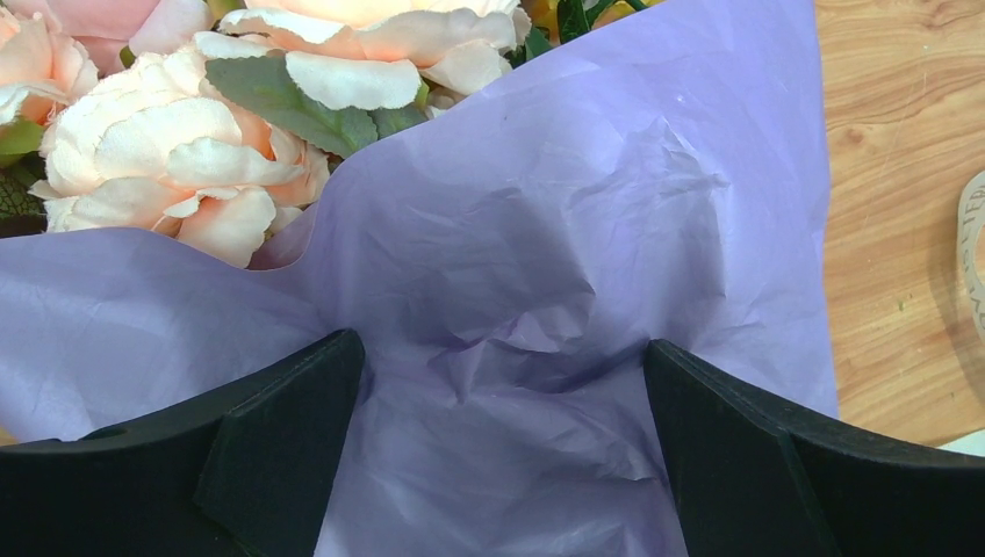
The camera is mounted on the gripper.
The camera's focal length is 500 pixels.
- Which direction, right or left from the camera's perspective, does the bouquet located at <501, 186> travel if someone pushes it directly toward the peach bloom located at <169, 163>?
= left
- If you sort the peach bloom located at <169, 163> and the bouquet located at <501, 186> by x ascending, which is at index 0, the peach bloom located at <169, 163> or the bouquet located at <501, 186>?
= the peach bloom
